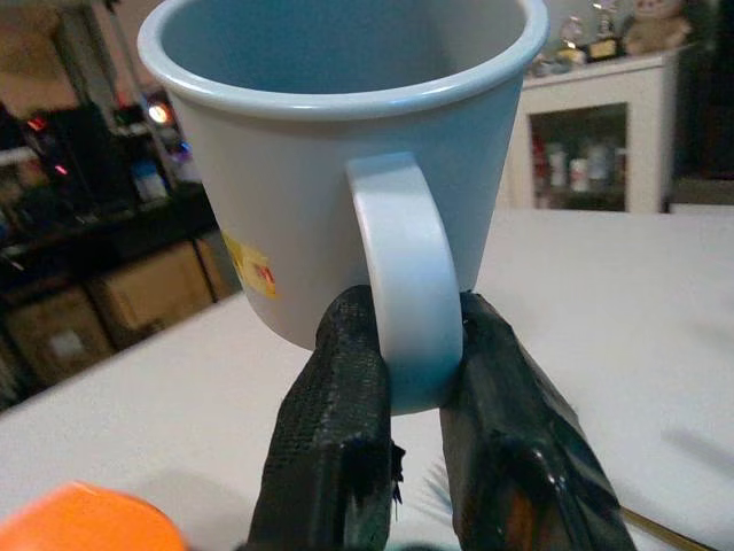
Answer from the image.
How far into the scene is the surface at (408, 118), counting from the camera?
about 2.9 in
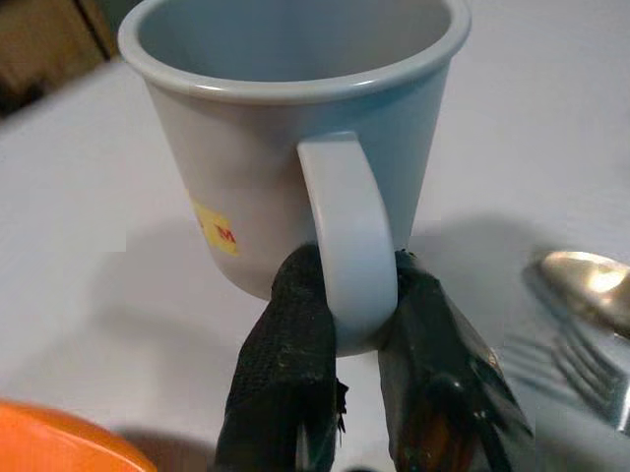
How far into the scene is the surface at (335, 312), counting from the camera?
about 2.6 in
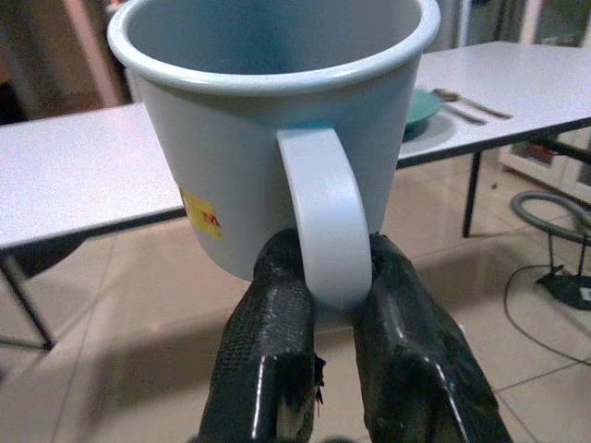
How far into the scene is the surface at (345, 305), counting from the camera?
about 2.7 in
